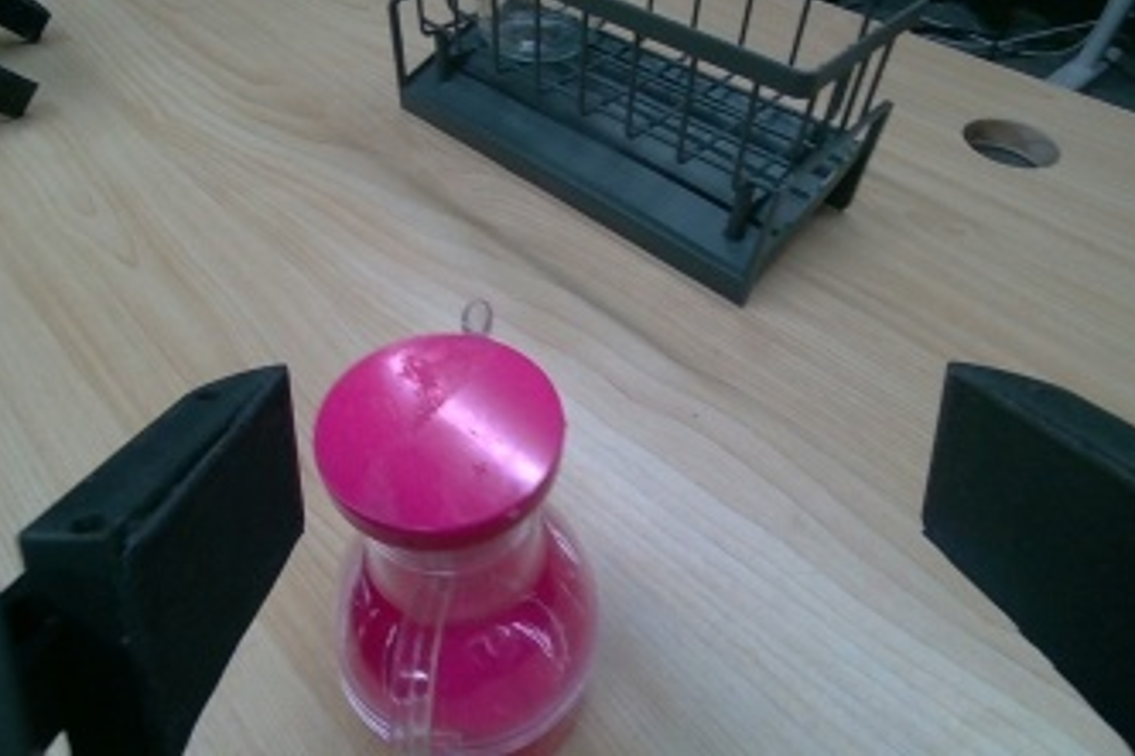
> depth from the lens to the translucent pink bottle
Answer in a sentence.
The estimated depth of the translucent pink bottle from the camera is 13.5 cm.
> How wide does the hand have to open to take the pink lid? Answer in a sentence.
The real width of the pink lid is roughly 4.1 cm.
